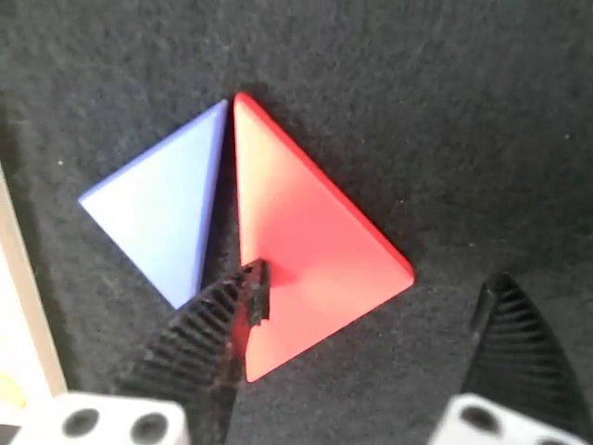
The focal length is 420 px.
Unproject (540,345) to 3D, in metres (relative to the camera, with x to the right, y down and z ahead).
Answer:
(0.052, 0.027, 0.088)

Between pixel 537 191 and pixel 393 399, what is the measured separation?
0.087 m

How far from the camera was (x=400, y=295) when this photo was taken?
12.7 cm

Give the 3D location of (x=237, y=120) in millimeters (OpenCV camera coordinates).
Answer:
(-13, -23, 100)

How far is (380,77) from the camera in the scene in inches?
3.85

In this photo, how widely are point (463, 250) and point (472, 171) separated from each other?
0.078 feet

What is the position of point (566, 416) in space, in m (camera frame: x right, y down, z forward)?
(0.048, 0.035, 0.073)

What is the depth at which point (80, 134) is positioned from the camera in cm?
10.9

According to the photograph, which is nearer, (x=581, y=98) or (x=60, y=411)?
(x=60, y=411)

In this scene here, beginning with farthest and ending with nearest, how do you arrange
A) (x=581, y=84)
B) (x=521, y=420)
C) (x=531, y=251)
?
(x=531, y=251) > (x=581, y=84) > (x=521, y=420)

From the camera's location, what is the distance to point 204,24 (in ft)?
0.311

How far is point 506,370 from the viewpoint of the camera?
0.273 ft

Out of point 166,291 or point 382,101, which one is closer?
point 382,101

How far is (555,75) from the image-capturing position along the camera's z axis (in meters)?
0.097

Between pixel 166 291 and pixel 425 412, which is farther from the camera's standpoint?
pixel 425 412

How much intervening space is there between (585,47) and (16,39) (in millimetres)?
130

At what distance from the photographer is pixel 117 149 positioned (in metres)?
0.110

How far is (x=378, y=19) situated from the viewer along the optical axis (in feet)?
0.304

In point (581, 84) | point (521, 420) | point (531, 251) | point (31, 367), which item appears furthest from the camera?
point (31, 367)

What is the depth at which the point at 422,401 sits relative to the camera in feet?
0.492

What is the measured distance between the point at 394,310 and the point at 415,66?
2.83 inches

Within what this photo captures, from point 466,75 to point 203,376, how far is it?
0.289 feet

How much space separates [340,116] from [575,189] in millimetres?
64
